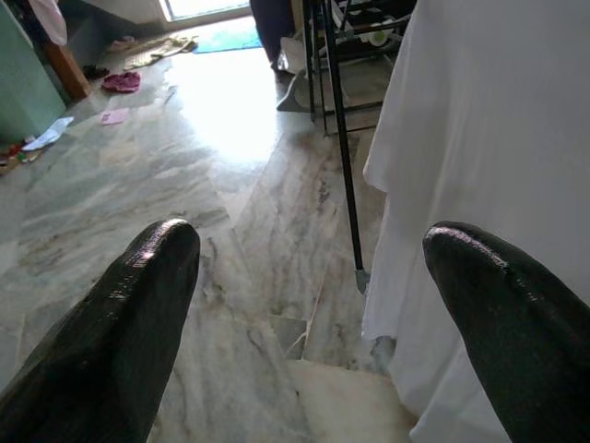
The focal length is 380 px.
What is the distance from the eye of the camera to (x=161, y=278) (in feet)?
0.249

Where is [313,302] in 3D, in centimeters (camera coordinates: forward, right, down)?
(92.2, 3.5, 20.1)

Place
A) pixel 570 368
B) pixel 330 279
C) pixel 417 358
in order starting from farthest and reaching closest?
pixel 330 279 → pixel 417 358 → pixel 570 368

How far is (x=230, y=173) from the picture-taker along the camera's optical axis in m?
1.303

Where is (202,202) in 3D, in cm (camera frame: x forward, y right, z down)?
(122.1, -31.9, -6.0)

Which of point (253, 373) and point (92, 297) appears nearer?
point (92, 297)

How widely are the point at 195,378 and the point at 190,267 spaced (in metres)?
0.835

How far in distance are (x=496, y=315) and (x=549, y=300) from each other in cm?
1.2

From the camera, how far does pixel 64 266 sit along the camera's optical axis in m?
1.101

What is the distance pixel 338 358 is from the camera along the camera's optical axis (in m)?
0.827

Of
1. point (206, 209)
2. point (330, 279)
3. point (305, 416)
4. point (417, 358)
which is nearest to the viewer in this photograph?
point (417, 358)

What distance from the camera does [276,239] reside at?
3.515ft

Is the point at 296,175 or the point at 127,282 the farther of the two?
the point at 296,175

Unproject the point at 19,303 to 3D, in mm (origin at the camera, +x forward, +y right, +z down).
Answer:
(1021, -772, 227)

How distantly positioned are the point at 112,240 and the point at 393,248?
37.07 inches

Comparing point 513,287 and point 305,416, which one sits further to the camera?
point 305,416

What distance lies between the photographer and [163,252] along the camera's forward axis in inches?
3.14

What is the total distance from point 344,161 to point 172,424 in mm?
648

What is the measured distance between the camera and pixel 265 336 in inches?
34.69

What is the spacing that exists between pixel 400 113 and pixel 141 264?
390 millimetres

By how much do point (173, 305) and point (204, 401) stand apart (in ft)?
2.684

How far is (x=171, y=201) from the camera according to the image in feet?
4.080

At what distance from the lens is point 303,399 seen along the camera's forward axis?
779mm
